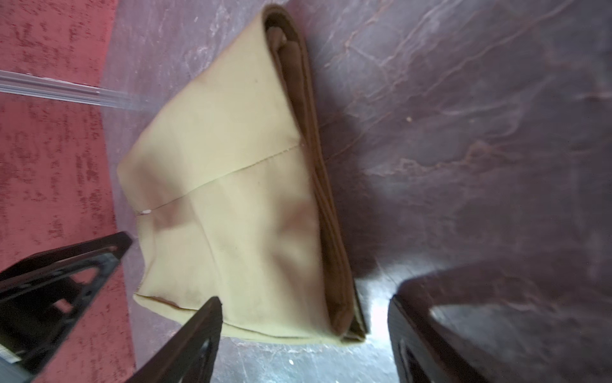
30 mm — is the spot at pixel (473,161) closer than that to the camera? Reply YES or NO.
NO
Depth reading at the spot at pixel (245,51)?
approximately 106 mm
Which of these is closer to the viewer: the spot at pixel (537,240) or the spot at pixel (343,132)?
the spot at pixel (537,240)
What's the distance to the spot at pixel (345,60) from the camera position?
approximately 102 mm
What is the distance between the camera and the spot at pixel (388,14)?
approximately 88 mm
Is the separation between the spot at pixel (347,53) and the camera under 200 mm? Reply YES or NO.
YES
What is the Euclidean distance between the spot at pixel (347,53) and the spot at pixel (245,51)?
approximately 50 mm
